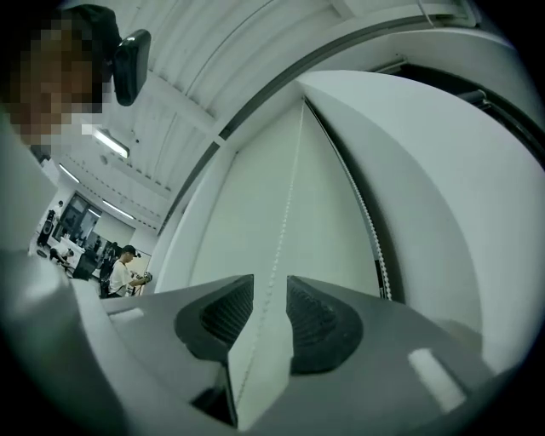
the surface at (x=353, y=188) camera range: 8.8 inches
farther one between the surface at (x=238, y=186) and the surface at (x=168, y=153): the surface at (x=168, y=153)
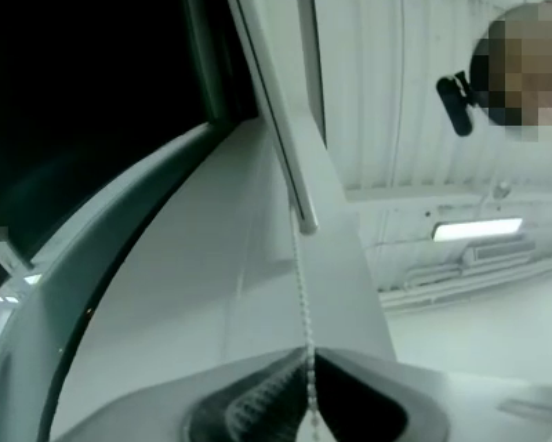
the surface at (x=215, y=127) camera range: 40.5 inches
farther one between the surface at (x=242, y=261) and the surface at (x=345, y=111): the surface at (x=345, y=111)
